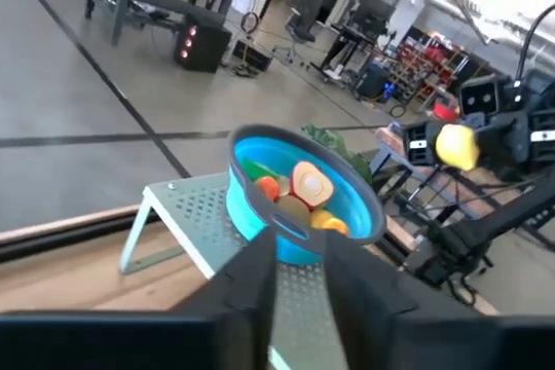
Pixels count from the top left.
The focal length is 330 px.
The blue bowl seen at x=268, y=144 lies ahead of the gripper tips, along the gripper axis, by 32.6 cm.
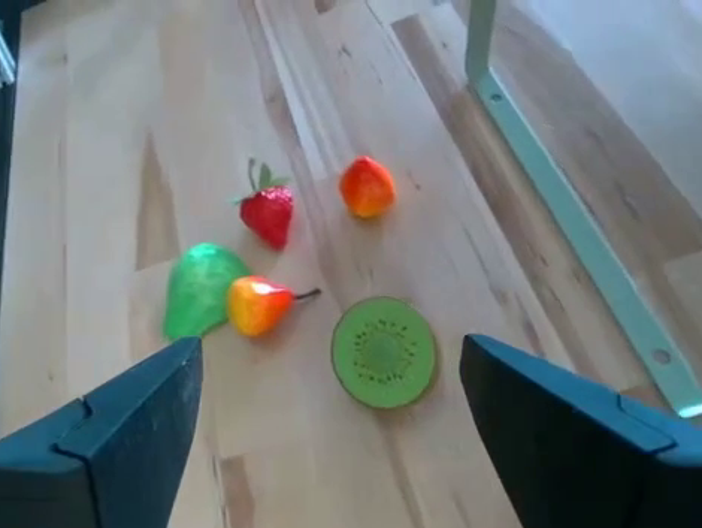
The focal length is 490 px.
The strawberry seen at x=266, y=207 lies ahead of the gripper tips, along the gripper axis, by 17.2 cm.
